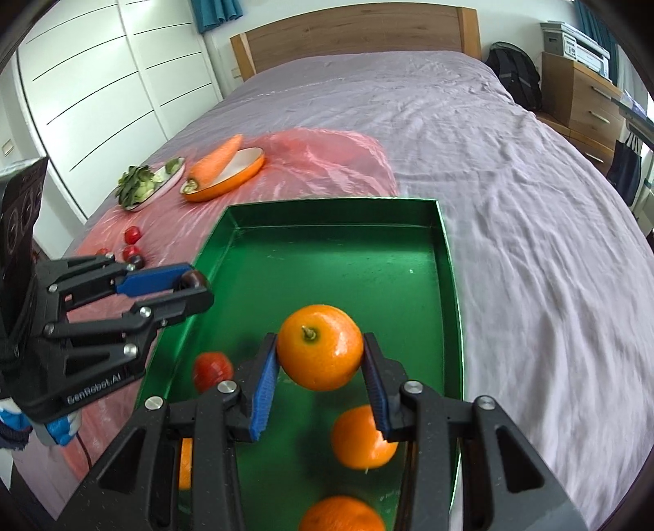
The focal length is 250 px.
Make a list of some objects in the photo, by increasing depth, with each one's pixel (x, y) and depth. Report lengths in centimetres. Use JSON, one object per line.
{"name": "red tomato", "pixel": [209, 369], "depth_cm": 15.3}
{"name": "green tray", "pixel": [386, 263], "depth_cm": 21.3}
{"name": "pink plastic sheet", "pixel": [300, 163], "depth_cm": 34.2}
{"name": "red tomato", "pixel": [132, 234], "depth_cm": 34.7}
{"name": "orange carrot", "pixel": [203, 173], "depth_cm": 38.0}
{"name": "orange plate", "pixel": [247, 163], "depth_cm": 41.7}
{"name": "green leafy vegetable", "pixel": [138, 184], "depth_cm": 44.6}
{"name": "white plate", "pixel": [169, 181], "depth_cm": 45.9}

